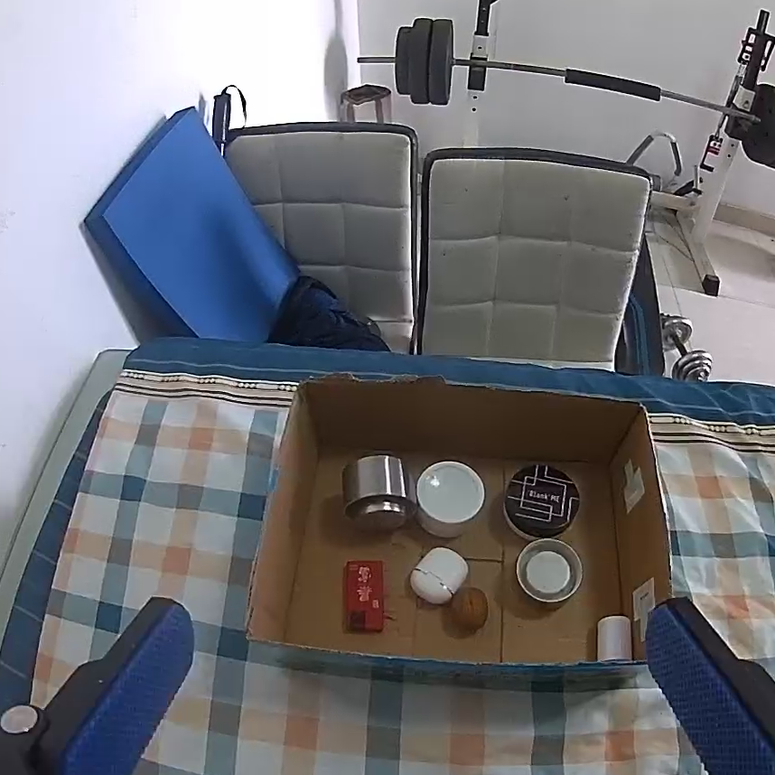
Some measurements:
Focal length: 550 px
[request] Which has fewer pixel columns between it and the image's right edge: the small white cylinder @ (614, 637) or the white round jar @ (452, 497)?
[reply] The small white cylinder.
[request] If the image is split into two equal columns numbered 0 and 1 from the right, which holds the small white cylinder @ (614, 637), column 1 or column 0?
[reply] Column 0.
